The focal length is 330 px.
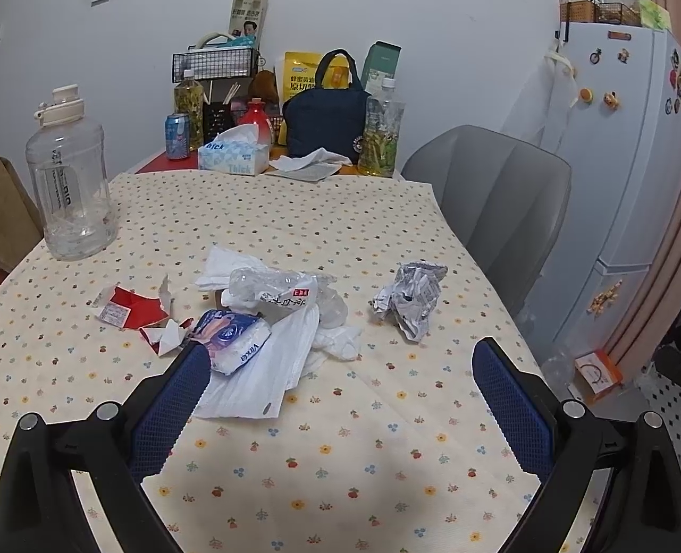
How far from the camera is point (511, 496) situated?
0.579 ft

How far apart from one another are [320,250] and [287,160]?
1.325ft

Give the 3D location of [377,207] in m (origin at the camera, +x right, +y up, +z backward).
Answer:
(0.067, 0.122, -0.572)

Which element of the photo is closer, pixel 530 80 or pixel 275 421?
pixel 275 421

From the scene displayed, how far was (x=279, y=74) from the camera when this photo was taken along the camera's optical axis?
2.945 ft

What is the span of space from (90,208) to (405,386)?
434mm

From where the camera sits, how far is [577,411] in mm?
63

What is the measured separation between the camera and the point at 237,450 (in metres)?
0.199

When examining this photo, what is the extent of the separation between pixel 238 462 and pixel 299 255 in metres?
0.273

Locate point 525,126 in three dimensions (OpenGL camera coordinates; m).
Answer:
(0.749, 0.589, -1.059)

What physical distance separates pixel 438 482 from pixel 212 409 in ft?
0.557

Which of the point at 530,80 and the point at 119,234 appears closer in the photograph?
the point at 119,234

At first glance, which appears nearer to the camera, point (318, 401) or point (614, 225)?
point (318, 401)

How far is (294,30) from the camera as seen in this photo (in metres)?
0.832

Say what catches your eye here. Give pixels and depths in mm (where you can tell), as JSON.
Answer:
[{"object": "crumpled paper ball", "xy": [410, 298], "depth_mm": 304}, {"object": "big water jug", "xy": [69, 176]}, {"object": "flowered tablecloth", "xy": [286, 468], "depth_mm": 195}, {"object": "dark bag", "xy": [324, 122], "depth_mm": 717}, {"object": "crushed clear bottle", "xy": [282, 294]}, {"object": "blue-white packet", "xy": [233, 338], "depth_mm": 235}]

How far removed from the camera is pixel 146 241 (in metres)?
0.394

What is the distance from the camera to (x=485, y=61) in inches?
36.63

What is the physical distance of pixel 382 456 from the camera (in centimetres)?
20.9
